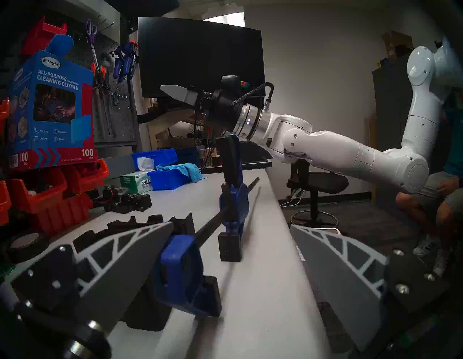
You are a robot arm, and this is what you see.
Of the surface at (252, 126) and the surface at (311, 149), the surface at (252, 126) is higher.
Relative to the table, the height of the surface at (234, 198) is 3.3 inches.
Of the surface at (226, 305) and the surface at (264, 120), the surface at (264, 120) is higher.
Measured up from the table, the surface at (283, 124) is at 7.1 inches.
